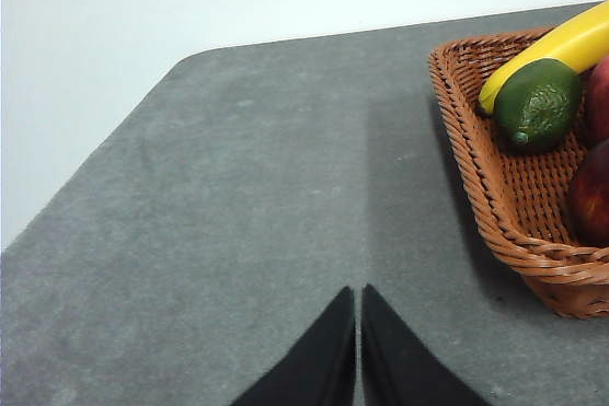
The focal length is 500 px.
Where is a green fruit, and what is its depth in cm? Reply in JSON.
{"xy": [537, 104], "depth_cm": 33.1}
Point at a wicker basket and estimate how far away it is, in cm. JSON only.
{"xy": [517, 192], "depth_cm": 32.6}
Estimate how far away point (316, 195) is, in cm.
37.0
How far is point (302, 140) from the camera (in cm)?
44.7
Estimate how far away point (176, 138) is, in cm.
48.1
